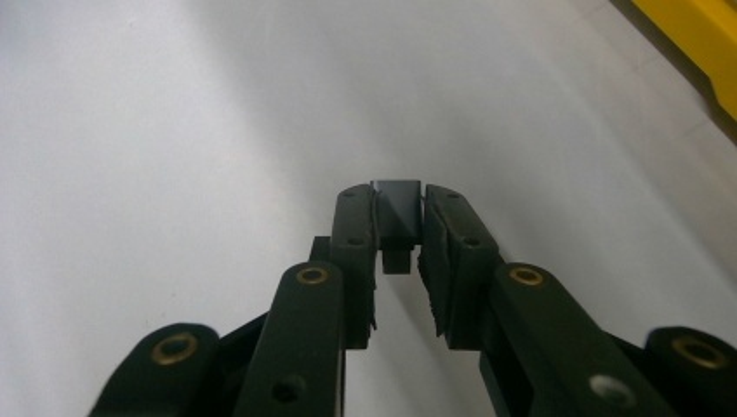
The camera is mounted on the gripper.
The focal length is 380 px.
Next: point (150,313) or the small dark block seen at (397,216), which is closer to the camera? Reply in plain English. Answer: The small dark block seen at (397,216) is nearer.
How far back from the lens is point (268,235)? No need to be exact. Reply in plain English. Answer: Estimated at 140 mm.
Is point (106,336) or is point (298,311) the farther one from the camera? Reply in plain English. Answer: Point (106,336), by depth.
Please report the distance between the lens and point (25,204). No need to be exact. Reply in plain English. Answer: I'd estimate 148 mm.
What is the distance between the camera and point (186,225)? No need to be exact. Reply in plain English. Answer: It's 142 mm away.
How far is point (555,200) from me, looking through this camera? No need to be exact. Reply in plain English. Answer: Depth: 137 mm.
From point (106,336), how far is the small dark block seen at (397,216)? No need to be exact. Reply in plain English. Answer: I'd say 114 mm.
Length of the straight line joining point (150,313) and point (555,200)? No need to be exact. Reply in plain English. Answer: Straight line: 152 mm.
